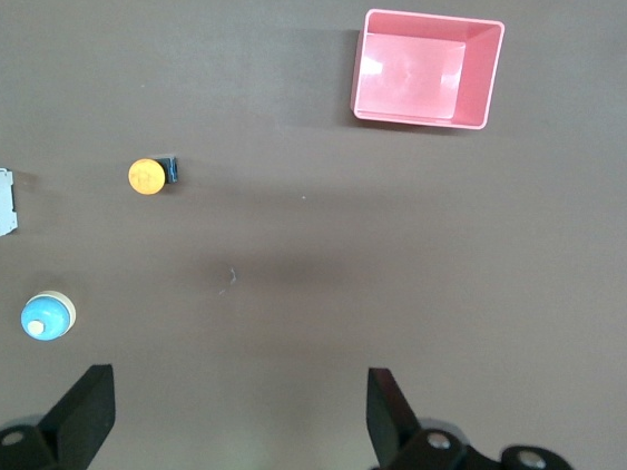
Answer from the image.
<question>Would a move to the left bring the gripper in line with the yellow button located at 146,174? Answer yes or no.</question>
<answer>Yes.</answer>
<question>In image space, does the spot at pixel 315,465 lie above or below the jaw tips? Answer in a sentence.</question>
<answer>In the image, the spot at pixel 315,465 is below the jaw tips.</answer>
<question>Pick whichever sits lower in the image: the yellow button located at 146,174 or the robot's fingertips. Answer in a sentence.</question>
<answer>In the image, the robot's fingertips appear lower than the yellow button located at 146,174.</answer>
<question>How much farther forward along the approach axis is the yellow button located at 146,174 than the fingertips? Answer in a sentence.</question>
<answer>Along the gripper's pointing direction, the yellow button located at 146,174 lies ahead of the fingertips by 12.3 inches.</answer>
